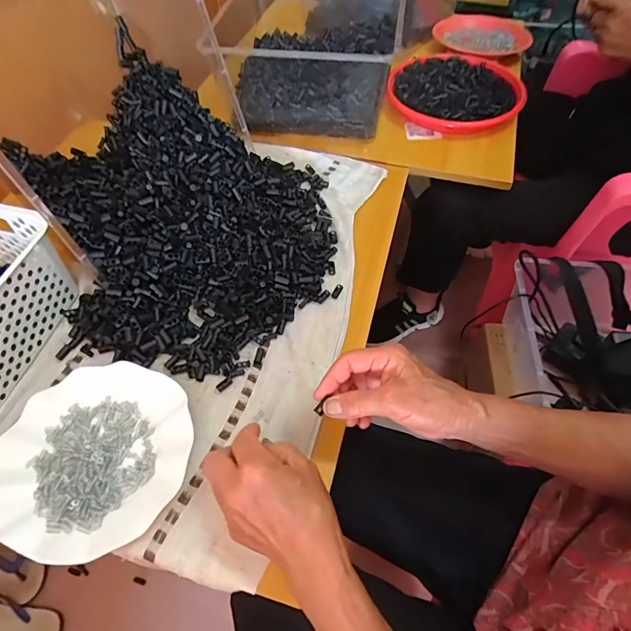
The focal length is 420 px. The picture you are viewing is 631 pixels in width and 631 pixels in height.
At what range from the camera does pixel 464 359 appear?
1053 mm

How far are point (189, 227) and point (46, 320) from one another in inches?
7.73

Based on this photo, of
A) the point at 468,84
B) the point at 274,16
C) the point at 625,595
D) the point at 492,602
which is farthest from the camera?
the point at 274,16

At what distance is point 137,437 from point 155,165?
346mm

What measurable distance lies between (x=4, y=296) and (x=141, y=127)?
29.0cm

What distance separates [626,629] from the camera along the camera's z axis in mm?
277

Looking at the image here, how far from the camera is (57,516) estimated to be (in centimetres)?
38.1

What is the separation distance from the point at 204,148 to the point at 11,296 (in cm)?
29.3

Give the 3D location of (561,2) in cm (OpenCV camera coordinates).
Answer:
(87.3, -111.1, 149.1)

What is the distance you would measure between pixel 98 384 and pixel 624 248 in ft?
2.848

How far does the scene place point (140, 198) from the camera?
0.524m

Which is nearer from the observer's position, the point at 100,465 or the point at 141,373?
the point at 100,465

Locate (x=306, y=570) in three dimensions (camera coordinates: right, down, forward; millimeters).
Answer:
(-6, 182, 301)

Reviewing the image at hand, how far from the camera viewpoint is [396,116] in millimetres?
736

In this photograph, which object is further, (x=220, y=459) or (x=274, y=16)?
(x=274, y=16)

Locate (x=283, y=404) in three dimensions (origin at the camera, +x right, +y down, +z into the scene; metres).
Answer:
(-0.034, 0.095, 0.451)

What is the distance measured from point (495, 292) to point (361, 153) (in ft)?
1.694

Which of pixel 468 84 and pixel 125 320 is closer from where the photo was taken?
pixel 125 320

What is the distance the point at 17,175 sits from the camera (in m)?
0.394

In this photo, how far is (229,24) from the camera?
2.920ft

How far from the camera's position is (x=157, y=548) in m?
0.378

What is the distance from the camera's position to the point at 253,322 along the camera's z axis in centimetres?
49.3

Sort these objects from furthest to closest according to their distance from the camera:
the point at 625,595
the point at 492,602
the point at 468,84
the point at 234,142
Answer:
the point at 468,84 → the point at 234,142 → the point at 492,602 → the point at 625,595
